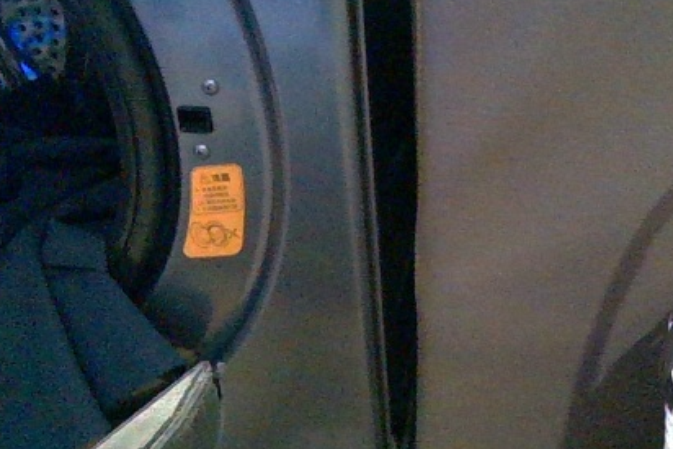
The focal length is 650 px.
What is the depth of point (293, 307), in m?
0.408
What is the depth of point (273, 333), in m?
0.421
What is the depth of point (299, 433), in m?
0.465
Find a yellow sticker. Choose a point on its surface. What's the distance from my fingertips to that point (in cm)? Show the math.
Where the fingertips would meet: pixel (471, 374), depth: about 10.0 cm
Yellow sticker: pixel (218, 186), depth: about 37.4 cm
Ahead = object depth - fingertip depth = 37.4 - 10.0 = 27.4 cm
Right of the fingertips: about -12.4 cm
Down from the fingertips: about -4.6 cm
Distance = sqrt(ahead^2 + right^2 + down^2) = sqrt(27.4^2 + (-12.4)^2 + (-4.6)^2) = 30.4 cm
